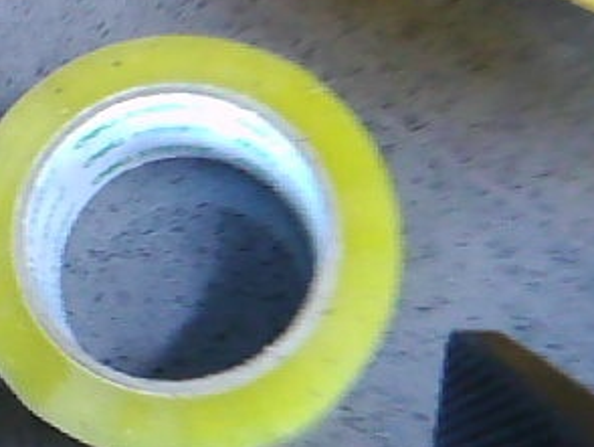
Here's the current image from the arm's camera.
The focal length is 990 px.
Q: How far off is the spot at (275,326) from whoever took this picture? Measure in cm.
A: 29 centimetres
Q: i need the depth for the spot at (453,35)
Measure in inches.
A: 13 inches
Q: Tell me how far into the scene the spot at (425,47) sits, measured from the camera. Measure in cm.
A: 32 centimetres
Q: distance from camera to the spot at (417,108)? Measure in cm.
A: 31 centimetres
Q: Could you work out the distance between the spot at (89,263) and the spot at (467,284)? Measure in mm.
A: 112 millimetres
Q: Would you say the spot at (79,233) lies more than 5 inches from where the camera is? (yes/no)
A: yes
